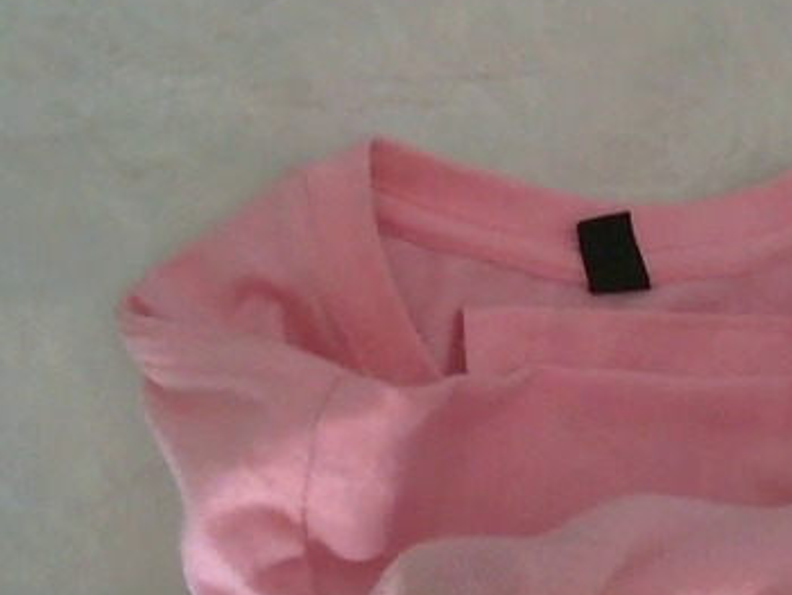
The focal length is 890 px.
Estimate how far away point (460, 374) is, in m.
0.212
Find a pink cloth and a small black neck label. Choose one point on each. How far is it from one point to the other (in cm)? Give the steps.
Pink cloth: pixel (385, 365), depth ≈ 20.5 cm
Small black neck label: pixel (612, 252), depth ≈ 23.3 cm
Difference in the image plane ≈ 6.2 cm
Depth difference = 23.3 − 20.5 = 2.8 cm
Total distance = √(difference in the image plane² + depth difference²) = √(6.2² + 2.8²) = 6.8 cm
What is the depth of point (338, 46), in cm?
22.4
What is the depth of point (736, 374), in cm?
24.1
